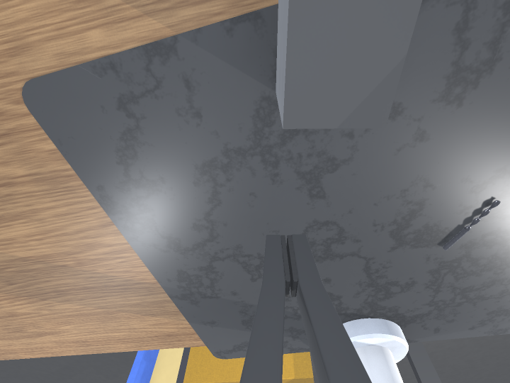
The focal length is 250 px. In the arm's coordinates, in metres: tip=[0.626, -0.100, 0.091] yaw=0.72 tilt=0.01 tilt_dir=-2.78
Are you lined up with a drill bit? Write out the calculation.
Drill bit: at (469, 226)
Going straight down, the gripper lands at: (275, 153)
Offset right in the picture ≈ 0.155 m
Offset up in the picture ≈ -0.066 m
Picture right, in the arm's axes = (cos(yaw), sin(yaw)) = (cos(0.72), sin(0.72)) = (0.752, 0.659)
Picture up, in the arm's axes = (-sin(yaw), cos(yaw)) = (-0.659, 0.752)
Move = offset right · picture right + offset up · picture up = 0.155 · (0.752, 0.659) + (-0.066) · (-0.659, 0.752) = (0.160, 0.053) m
Goal = tip + move = (0.626, -0.100) + (0.160, 0.053) = (0.786, -0.047) m
Distance to move = √(0.160² + 0.053²) = 0.169 m
Lined up (within 0.02 m)? 0.169 ≥ 0.02, so no
